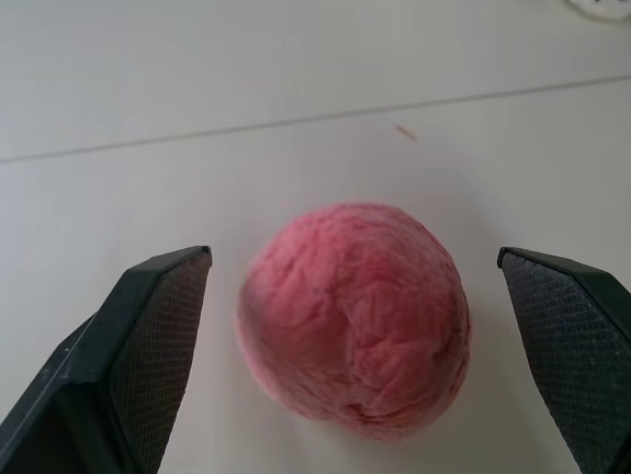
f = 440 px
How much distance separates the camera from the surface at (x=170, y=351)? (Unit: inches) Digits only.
3.0
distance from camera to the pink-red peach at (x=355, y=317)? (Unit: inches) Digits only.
3.3
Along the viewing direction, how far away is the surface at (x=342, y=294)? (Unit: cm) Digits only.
8.4
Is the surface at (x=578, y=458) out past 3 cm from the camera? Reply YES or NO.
YES
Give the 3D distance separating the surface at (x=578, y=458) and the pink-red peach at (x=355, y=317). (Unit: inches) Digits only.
1.7
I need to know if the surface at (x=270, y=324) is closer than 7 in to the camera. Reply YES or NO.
YES
